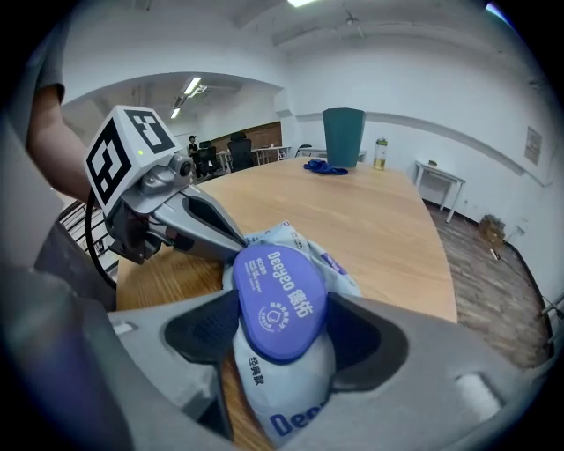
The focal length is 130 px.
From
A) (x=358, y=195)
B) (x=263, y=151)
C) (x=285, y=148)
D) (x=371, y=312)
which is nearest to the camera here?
(x=371, y=312)

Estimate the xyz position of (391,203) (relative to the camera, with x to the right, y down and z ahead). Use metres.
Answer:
(0.264, -0.055, 0.272)

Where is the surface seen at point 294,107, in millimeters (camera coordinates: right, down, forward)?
(242, -2666, 2401)

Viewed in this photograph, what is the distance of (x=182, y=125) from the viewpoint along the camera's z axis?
3988 millimetres

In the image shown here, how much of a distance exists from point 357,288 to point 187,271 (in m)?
0.20

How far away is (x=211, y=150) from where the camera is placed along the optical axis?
9.764ft

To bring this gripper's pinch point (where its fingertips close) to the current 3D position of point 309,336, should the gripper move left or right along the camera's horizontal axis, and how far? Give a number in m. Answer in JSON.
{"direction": "right", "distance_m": 0.026}

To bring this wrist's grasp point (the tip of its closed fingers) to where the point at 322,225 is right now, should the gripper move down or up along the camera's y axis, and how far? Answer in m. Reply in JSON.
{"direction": "up", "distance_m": 0.055}

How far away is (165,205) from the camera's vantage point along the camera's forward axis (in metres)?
0.10

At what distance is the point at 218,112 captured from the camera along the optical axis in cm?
367.0

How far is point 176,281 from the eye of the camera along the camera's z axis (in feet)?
0.44

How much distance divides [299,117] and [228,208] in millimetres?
3319

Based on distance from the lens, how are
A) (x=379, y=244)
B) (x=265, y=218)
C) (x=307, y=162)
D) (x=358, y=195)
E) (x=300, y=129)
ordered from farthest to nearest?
(x=300, y=129) → (x=307, y=162) → (x=358, y=195) → (x=265, y=218) → (x=379, y=244)

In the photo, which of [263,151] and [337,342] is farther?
[263,151]

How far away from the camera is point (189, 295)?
120mm

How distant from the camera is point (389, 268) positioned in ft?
0.44

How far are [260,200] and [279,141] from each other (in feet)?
11.61

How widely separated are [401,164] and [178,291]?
3.02m

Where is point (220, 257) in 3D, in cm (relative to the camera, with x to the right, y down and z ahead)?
(-6.9, 3.4, 13.6)

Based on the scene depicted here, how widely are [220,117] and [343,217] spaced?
580.0cm

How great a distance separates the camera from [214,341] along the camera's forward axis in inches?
2.56

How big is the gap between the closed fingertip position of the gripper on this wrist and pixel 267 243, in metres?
0.05

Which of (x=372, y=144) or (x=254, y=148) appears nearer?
(x=372, y=144)

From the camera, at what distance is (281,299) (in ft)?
0.35

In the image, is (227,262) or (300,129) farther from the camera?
(300,129)

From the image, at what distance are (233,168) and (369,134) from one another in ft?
9.17

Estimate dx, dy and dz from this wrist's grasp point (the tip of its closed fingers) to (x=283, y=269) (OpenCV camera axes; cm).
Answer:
(0.6, -1.6, 0.6)
